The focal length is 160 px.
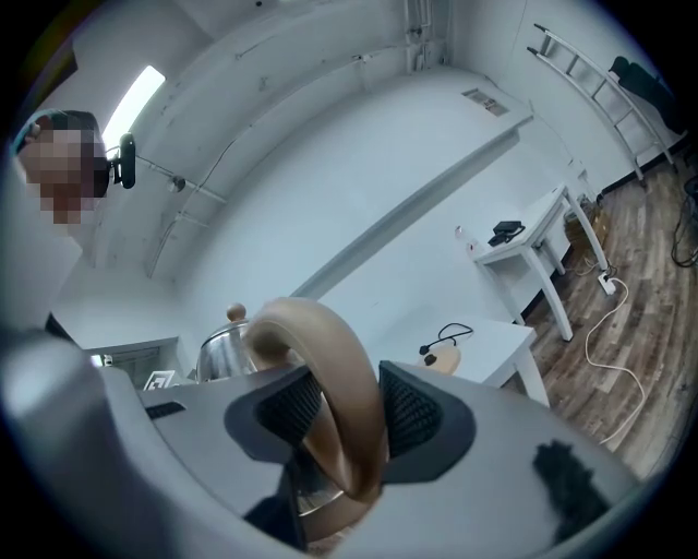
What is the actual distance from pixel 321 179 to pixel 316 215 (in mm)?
371

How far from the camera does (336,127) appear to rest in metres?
1.40

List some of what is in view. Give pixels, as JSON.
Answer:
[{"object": "wooden handle", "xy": [333, 403]}]

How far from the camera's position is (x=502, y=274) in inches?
43.18

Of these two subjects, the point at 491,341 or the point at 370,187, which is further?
the point at 370,187

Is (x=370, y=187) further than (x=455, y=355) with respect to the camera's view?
Yes

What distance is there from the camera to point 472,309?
1167 mm

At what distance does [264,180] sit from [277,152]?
394 mm

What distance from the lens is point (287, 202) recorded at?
142.7cm

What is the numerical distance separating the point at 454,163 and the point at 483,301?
121.8cm

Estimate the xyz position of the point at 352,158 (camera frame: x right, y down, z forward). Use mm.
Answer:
(24, -1099, 1321)

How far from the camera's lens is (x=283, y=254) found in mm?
1390

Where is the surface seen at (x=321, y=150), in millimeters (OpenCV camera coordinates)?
(-293, -1294, 1405)

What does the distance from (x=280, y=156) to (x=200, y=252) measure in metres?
1.57

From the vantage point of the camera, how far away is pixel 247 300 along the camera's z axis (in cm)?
145.2

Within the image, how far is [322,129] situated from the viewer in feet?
4.70

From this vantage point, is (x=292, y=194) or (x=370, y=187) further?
(x=292, y=194)

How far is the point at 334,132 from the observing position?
139.5 cm
